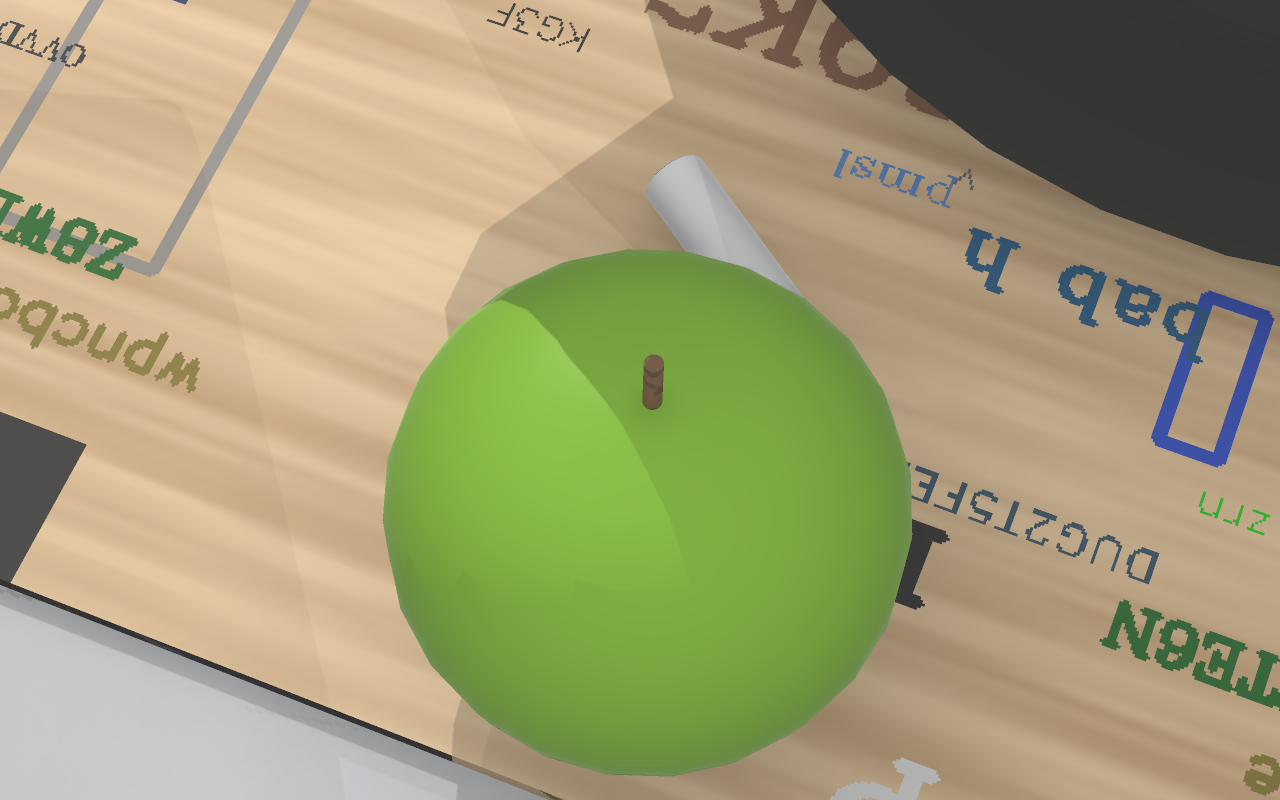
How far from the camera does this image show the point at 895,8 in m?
0.43

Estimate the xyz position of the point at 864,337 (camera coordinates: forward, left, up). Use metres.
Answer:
(0.419, -0.035, 0.010)

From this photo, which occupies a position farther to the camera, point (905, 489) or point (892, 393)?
point (892, 393)

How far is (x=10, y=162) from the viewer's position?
16.99 inches

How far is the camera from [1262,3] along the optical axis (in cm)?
44.4

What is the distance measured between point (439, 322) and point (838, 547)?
0.10 metres

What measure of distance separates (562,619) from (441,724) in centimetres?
5.9

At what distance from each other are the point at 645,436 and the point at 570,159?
0.11 metres

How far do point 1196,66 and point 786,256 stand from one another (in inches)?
2.88

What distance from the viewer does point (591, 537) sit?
33.5 centimetres

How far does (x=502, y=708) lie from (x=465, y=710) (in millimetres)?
40

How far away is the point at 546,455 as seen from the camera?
1.110 feet

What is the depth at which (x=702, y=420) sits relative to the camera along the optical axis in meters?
0.34

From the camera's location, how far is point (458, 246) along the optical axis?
16.76 inches

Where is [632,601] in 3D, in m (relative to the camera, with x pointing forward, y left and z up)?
(0.335, 0.001, -0.025)

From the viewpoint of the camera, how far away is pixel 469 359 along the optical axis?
352 mm

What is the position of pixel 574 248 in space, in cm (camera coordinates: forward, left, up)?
(42.6, 1.0, 2.4)

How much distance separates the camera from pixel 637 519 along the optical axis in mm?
335

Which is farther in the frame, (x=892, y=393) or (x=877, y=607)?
(x=892, y=393)

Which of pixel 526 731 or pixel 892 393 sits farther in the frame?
pixel 892 393

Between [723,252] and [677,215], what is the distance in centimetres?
1.0
